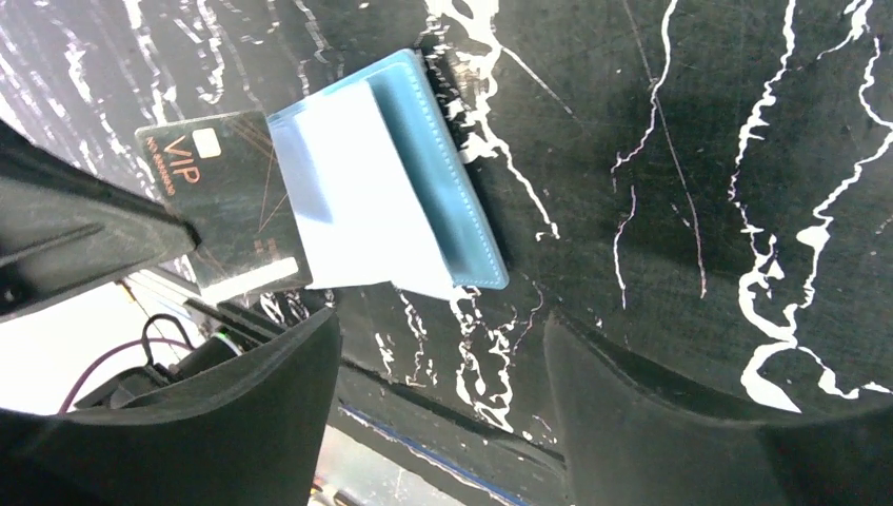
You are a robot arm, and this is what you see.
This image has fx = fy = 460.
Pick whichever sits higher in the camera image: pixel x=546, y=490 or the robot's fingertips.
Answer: In the camera image, the robot's fingertips appear higher than pixel x=546, y=490.
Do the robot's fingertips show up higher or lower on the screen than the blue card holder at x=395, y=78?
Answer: In the photo, the robot's fingertips appear lower than the blue card holder at x=395, y=78.
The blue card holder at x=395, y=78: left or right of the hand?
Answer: Left, that's it.
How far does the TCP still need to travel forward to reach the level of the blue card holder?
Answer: It's 3.0 inches.
